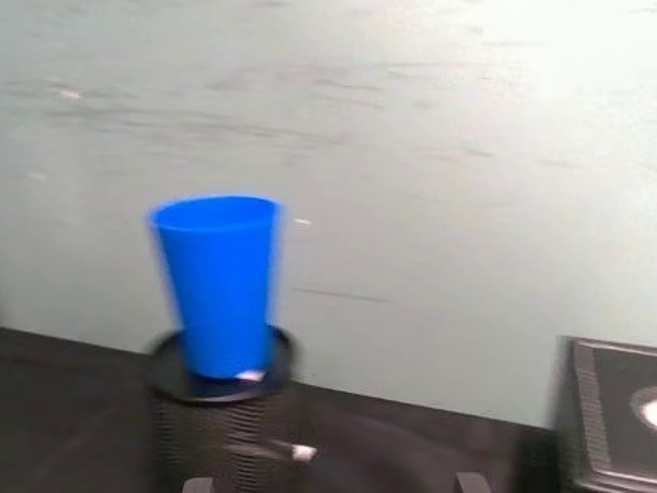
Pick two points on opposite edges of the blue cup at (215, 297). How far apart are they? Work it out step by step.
Actual span ≈ 9.7 cm
Edges: (215, 197), (215, 378)
Span in the image = 378 - 197 = 181 px
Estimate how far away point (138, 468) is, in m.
0.383
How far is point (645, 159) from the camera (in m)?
0.543
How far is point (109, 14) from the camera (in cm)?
69.4
